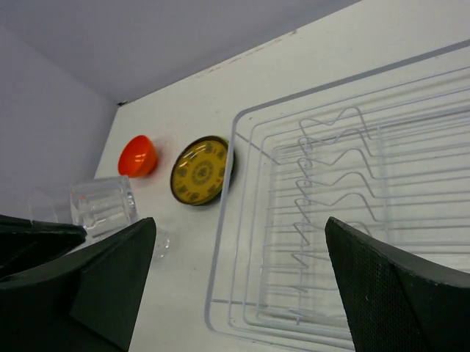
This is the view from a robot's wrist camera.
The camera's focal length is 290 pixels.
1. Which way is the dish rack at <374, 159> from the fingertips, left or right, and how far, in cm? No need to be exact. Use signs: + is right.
19
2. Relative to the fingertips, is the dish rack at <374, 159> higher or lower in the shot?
higher
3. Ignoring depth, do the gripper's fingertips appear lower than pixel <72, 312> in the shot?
no
